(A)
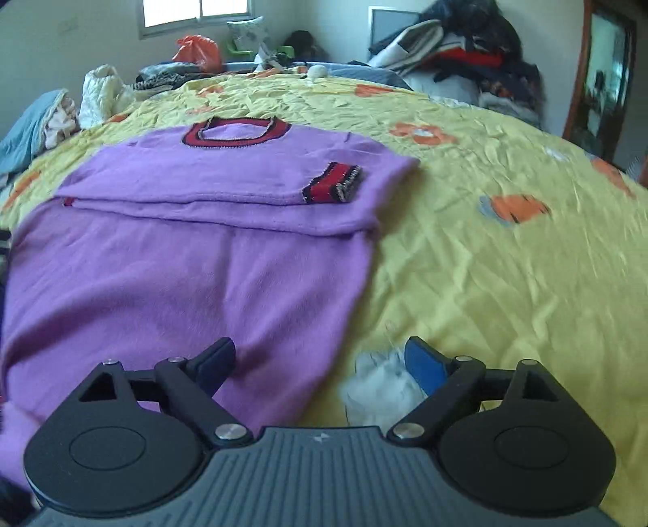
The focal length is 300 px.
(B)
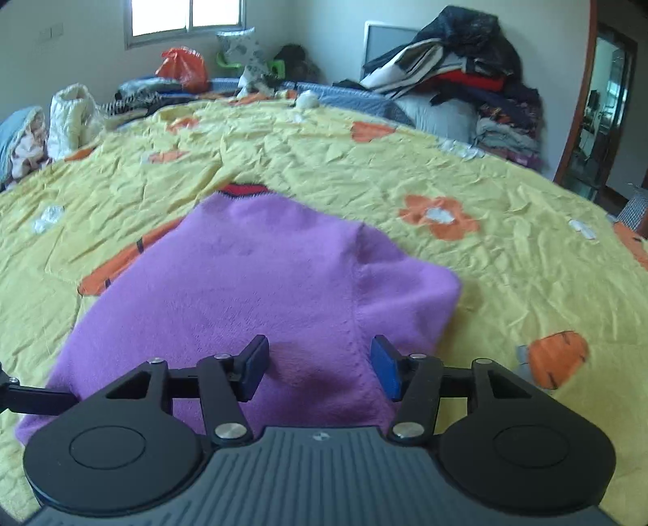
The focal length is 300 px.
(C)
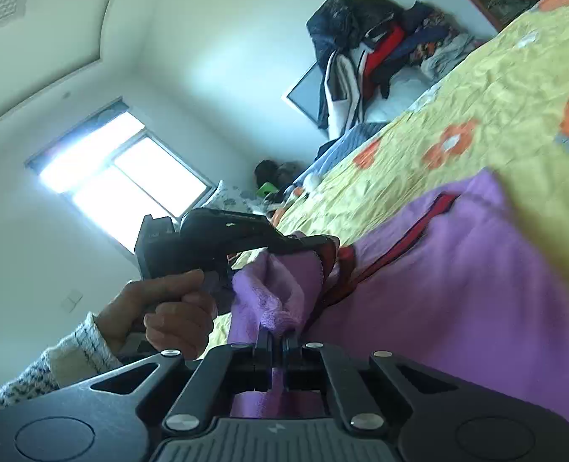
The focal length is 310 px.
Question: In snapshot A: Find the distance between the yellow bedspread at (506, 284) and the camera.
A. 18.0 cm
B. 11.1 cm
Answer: A

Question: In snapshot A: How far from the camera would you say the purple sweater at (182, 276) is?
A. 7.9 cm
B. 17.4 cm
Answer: B

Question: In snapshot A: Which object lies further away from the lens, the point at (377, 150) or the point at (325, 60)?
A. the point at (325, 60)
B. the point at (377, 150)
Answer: A

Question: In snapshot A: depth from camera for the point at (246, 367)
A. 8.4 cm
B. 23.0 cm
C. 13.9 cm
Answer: C

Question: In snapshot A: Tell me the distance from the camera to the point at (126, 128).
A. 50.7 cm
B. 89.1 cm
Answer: A

